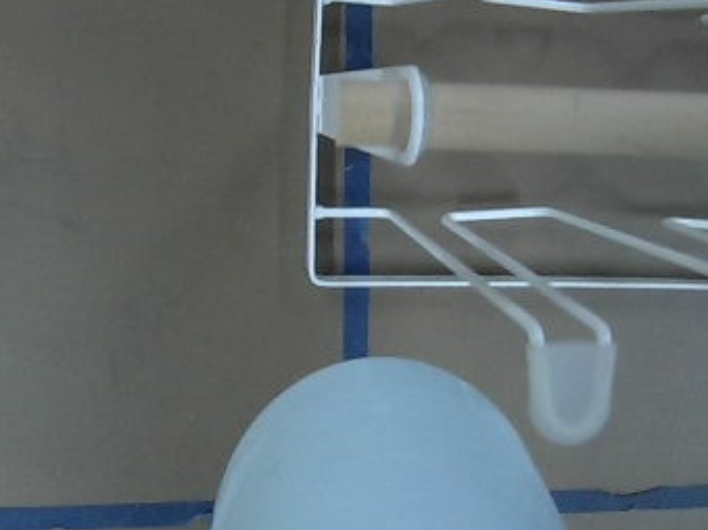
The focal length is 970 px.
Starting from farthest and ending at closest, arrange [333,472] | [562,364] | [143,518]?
[143,518] > [562,364] > [333,472]

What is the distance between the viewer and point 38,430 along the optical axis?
36.8 centimetres

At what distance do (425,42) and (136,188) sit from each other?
121mm

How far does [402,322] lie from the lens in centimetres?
38.0

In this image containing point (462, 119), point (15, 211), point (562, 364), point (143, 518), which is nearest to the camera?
point (462, 119)

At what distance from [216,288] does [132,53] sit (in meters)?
0.09

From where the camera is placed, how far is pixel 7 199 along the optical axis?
1.156 feet

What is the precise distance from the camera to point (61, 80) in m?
0.35

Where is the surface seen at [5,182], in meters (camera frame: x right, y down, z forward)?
(-0.128, -0.030, 0.351)

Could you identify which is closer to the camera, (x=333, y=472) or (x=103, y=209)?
(x=333, y=472)

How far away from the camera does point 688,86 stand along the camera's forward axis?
0.38 m

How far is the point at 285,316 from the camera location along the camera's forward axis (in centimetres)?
37.4

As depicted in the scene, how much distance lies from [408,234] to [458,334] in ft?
0.15

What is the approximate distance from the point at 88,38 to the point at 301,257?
11.2 cm

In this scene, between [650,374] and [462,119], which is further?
[650,374]

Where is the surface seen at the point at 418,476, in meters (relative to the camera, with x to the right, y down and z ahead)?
(0.009, 0.031, 0.141)

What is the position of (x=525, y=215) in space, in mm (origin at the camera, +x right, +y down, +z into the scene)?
(66, -19, 378)

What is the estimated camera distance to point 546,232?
381mm

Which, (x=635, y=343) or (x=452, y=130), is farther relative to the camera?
(x=635, y=343)

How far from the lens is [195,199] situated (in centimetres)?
36.2

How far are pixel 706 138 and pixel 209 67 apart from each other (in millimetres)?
204

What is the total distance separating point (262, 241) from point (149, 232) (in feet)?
0.14

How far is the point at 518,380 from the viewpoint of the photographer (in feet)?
1.28
